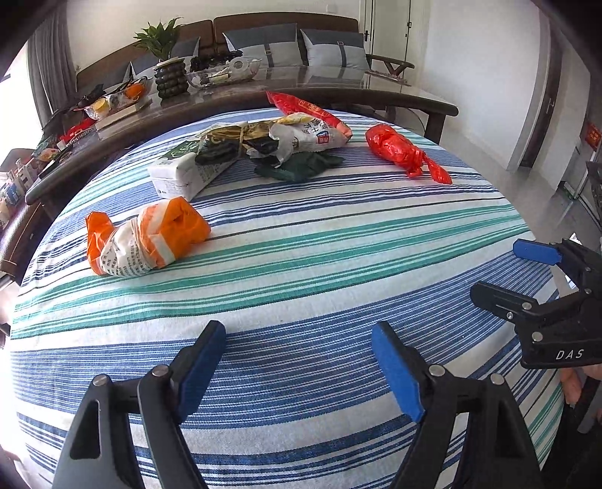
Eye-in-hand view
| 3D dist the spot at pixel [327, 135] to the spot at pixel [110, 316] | 26.0 centimeters. |
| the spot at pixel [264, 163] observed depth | 18.3 centimeters. |
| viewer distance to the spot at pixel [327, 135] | 22.2 centimeters. |
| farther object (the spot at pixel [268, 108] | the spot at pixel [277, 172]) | The spot at pixel [268, 108]. |
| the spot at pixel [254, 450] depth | 8.0 centimeters. |
